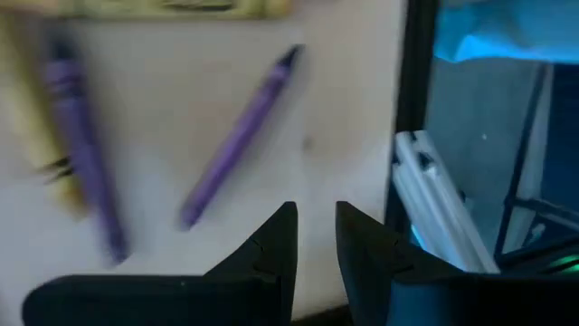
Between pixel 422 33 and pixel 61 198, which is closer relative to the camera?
pixel 61 198

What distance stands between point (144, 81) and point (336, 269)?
0.14 metres

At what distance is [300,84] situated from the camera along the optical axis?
0.13 m

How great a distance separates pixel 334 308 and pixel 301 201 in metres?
0.08

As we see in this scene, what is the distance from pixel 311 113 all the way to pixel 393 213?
0.269 ft

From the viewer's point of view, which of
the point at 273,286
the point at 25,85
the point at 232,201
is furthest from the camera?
the point at 232,201

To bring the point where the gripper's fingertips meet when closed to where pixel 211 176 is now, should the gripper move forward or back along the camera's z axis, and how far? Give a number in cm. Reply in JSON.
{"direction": "forward", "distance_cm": 2.3}

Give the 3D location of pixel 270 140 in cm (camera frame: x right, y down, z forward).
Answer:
(-1.0, -1.2, 13.8)

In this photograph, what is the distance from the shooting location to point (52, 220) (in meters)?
0.12

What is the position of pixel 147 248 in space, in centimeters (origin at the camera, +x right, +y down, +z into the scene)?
(-6.6, 3.8, 13.3)

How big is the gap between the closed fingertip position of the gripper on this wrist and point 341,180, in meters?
0.05

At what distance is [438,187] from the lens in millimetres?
155

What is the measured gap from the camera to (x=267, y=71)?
5.02 inches

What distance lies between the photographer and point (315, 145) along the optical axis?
0.480 ft

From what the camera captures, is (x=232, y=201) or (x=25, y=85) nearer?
(x=25, y=85)

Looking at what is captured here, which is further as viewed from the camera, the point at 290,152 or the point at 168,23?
the point at 290,152

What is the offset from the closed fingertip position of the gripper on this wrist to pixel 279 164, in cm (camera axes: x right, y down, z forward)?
(-1.6, -2.0, 3.3)

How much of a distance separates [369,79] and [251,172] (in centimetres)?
7.4

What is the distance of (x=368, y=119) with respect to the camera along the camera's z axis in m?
0.15

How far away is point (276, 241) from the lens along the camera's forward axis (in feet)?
0.24

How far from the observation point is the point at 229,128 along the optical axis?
0.424 ft

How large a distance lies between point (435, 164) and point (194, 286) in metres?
0.15

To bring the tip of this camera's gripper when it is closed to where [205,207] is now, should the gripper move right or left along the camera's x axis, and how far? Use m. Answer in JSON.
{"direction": "left", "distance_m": 0.050}

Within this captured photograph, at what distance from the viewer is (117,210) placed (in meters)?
0.12

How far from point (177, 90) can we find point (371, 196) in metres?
0.12

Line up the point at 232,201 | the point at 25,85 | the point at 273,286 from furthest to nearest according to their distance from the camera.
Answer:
the point at 232,201
the point at 25,85
the point at 273,286

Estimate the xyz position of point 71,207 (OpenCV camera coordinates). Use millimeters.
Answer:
(-88, 17, 116)
